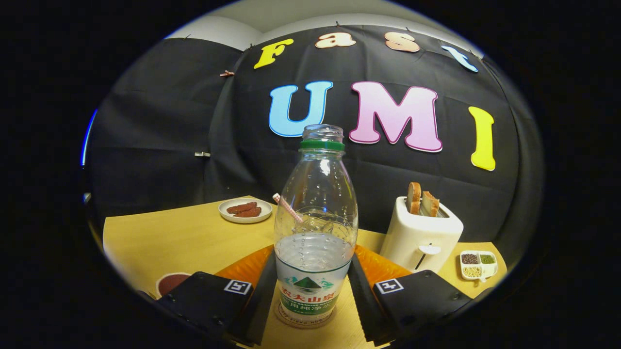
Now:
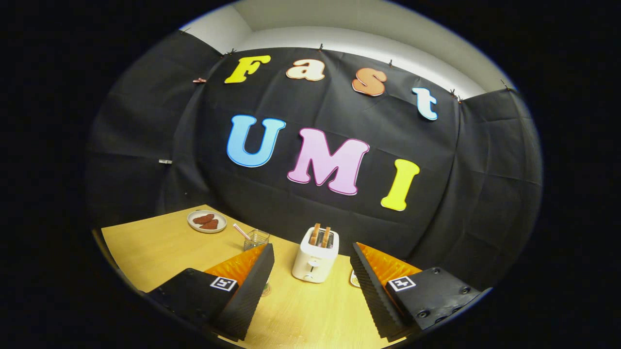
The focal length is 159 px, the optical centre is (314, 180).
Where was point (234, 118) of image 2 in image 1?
[272, 92]
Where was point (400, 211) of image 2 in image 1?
[491, 170]
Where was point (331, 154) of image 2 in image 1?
[397, 104]
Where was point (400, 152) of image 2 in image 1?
[468, 100]
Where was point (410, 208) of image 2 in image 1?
[498, 166]
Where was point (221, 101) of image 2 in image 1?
[254, 83]
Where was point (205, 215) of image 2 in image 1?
[245, 203]
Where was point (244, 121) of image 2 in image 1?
[284, 91]
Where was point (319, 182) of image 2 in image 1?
[393, 139]
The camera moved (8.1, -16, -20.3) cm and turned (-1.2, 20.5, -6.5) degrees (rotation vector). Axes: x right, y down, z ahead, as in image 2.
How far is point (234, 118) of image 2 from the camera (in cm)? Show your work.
Match in image 1: (272, 92)
Lens distortion: too large to triangulate
Estimated depth ≈ 78.9 cm
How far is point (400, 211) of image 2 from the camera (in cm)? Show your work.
Match in image 1: (491, 170)
Lens distortion: too large to triangulate
Estimated depth ≈ 72.9 cm
